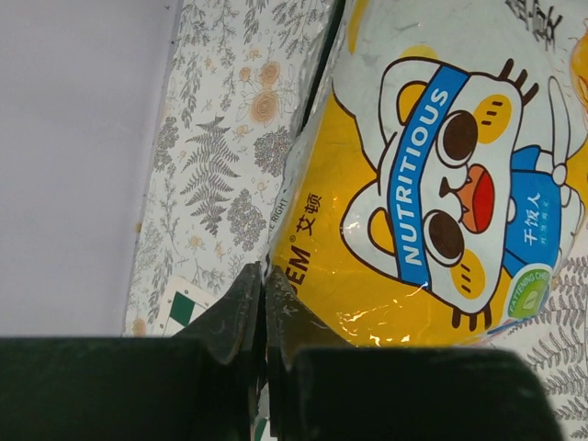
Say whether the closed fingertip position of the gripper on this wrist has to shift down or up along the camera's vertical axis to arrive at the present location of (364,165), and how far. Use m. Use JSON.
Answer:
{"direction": "up", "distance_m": 0.043}

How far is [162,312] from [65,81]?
32.1 centimetres

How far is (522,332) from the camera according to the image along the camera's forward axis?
13.02 inches

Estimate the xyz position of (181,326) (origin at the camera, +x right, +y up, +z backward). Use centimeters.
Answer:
(-14.9, -14.0, -51.0)

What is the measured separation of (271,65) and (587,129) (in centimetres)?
34.6

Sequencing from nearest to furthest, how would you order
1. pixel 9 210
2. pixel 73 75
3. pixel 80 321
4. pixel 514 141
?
1. pixel 514 141
2. pixel 9 210
3. pixel 73 75
4. pixel 80 321

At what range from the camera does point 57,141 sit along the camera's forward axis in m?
0.468

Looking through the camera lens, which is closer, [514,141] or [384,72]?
[384,72]

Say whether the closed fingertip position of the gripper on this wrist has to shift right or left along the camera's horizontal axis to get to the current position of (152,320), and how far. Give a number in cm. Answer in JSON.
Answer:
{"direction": "left", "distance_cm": 18.7}

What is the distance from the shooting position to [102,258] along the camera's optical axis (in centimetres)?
54.5

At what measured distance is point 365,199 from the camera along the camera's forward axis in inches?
6.56

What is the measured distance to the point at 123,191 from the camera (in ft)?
1.844

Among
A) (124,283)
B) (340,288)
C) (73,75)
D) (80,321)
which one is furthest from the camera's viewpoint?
(124,283)

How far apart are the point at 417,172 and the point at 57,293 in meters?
0.494

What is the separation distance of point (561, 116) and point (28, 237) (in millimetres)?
523

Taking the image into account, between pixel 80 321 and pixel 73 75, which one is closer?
pixel 73 75

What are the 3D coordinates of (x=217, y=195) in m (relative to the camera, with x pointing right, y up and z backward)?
(-0.099, 0.032, -0.503)

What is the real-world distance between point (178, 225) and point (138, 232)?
0.089 m

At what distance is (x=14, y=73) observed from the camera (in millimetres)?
416

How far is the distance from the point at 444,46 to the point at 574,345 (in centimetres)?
26.6

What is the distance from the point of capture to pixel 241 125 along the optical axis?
495 millimetres

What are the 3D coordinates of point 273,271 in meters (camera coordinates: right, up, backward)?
(-0.007, -0.017, -0.134)

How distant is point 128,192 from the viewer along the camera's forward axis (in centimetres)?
56.9

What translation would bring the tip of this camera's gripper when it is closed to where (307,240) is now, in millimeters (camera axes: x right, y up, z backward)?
(17, 12, -10)

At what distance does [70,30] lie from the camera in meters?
0.464

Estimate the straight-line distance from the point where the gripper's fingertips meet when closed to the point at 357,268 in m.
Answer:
0.040

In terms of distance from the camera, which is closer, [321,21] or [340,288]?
[340,288]
